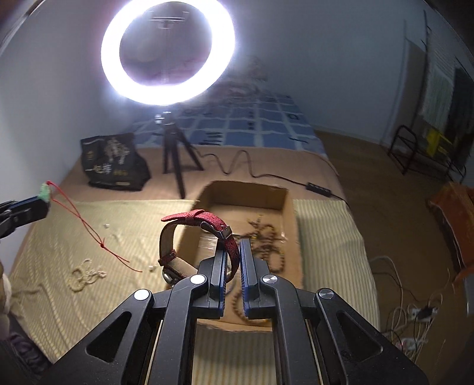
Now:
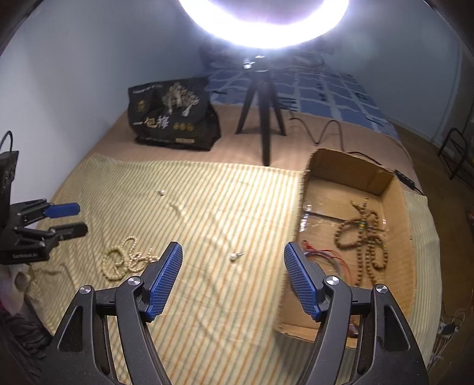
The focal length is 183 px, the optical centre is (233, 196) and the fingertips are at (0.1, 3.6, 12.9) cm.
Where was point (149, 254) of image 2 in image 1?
[99, 270]
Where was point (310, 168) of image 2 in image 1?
[200, 198]
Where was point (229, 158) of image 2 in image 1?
[154, 195]
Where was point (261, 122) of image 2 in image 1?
[174, 164]
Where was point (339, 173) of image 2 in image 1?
[236, 197]
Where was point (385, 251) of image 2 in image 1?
[282, 256]
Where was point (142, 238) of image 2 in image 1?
[94, 259]
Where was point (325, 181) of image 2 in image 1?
[225, 205]
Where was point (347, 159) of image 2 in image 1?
[239, 185]
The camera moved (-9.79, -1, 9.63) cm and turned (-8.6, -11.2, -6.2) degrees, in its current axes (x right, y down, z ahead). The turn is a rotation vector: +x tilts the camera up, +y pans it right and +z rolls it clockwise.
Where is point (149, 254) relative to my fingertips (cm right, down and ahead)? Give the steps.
Match in image 1: (99, 270)
Lens distortion: too large to triangulate
Estimated depth ≈ 23.8 cm
Right of the camera ≈ -12.2 cm
Down from the camera ≈ 8.5 cm
Offset = (right, down, depth) − fingertips = (-12.2, 8.5, 23.8) − (0.1, 3.6, 12.9) = (-12.3, 4.9, 10.9) cm
If I closed now, would that point be between the fingertips? no
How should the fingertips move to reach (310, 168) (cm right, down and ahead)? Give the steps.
Match in image 1: (200, 198)
Lens distortion: too large to triangulate
Estimated depth ≈ 28.2 cm
Right of the camera ≈ 12.8 cm
Down from the camera ≈ -4.7 cm
Offset = (right, down, depth) − fingertips = (12.8, -4.7, 28.2) − (0.1, 3.6, 12.9) = (12.7, -8.3, 15.3) cm
If I closed now, would that point be between the fingertips? no
